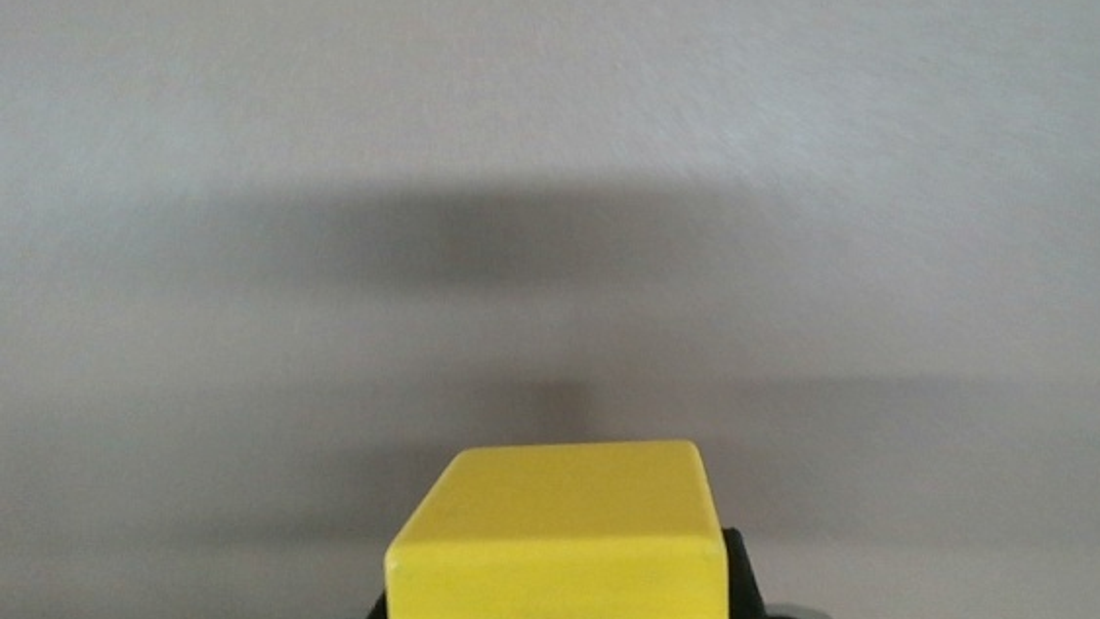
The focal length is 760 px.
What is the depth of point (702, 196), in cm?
22.1
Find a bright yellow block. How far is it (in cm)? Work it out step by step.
Pixel: (557, 577)
Edge pixels: (387, 599), (727, 599)
Size in pixels = 727 - 387 = 340 px
True size ≈ 5.1 cm
Distance = focal length · true size / size in pixels = 760 · 5.1 / 340 = 11.4 cm
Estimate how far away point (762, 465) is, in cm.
23.3
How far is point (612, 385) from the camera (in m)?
0.231
